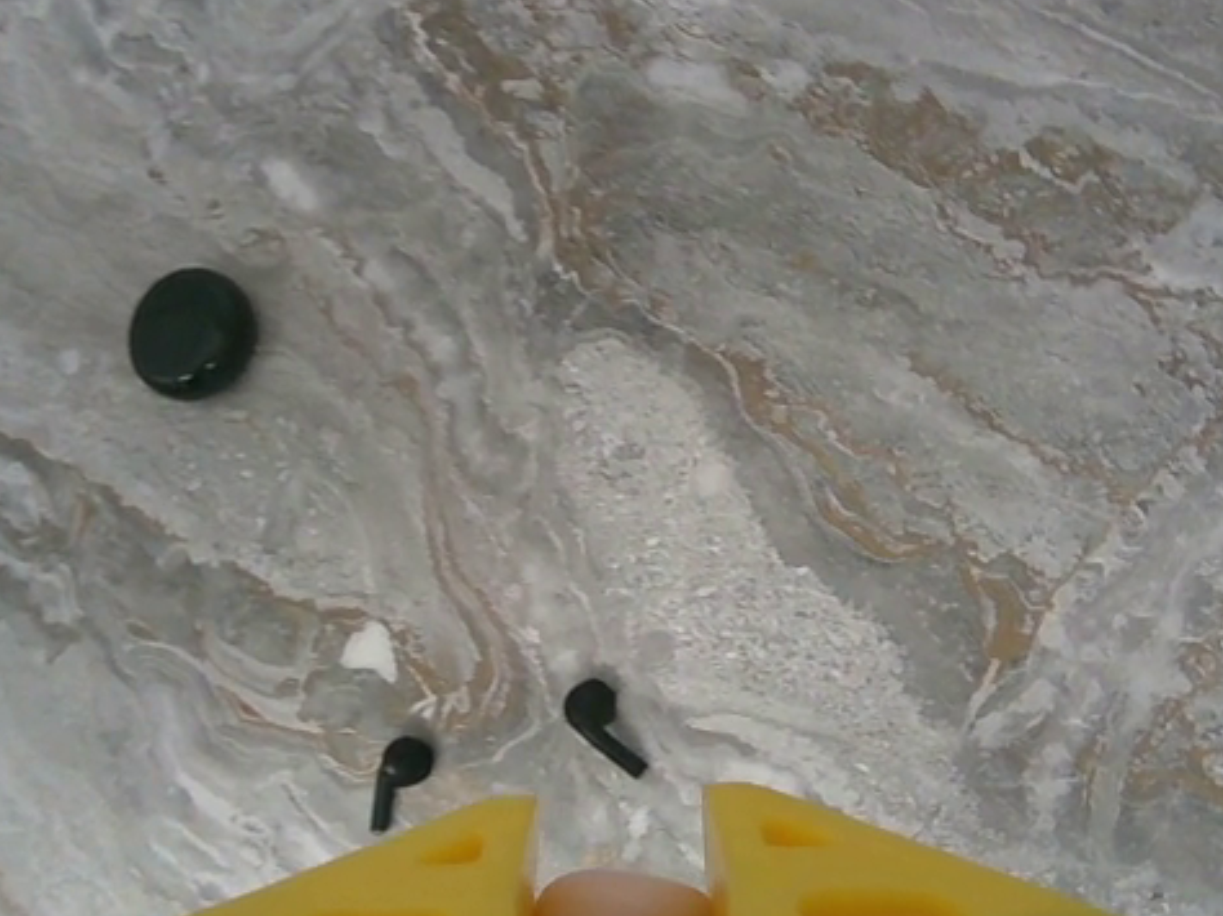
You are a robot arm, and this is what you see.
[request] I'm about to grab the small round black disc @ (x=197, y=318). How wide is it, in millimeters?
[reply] It's about 47 millimeters across.
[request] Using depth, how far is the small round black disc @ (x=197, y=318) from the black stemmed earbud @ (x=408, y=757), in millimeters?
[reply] Roughly 171 millimeters.
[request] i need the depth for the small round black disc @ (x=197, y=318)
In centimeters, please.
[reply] It's 35.8 centimeters away.
